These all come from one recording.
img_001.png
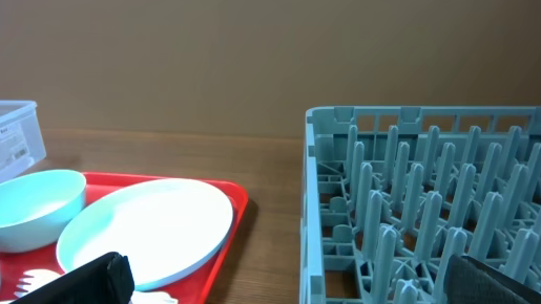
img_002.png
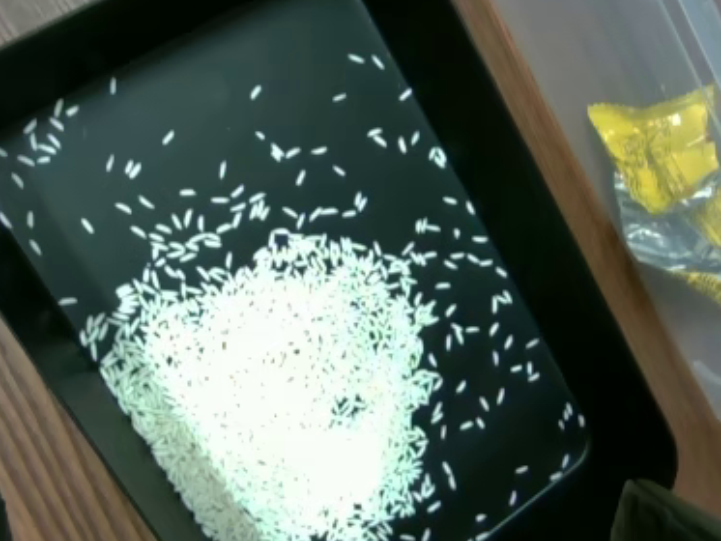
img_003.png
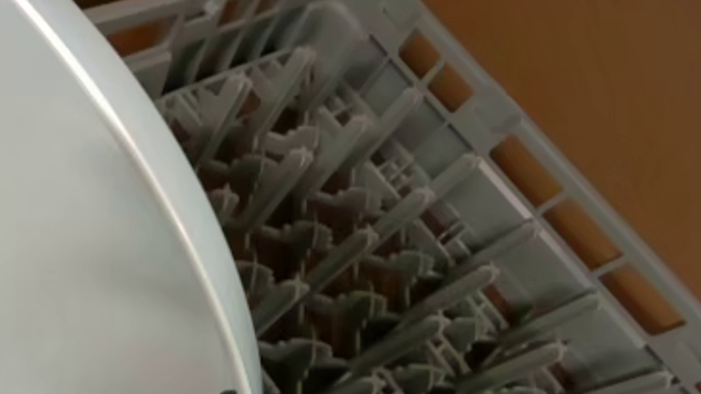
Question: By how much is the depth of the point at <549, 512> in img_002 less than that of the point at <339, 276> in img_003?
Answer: 9.7 centimeters.

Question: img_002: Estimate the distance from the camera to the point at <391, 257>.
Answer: 26.3 centimeters.

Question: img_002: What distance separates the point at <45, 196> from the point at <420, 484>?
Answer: 19.0 centimeters.

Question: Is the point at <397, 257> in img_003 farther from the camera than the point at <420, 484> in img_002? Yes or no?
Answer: Yes.

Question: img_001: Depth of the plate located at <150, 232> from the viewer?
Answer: 40.7 centimeters.

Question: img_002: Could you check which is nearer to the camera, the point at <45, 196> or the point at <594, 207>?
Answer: The point at <45, 196>.

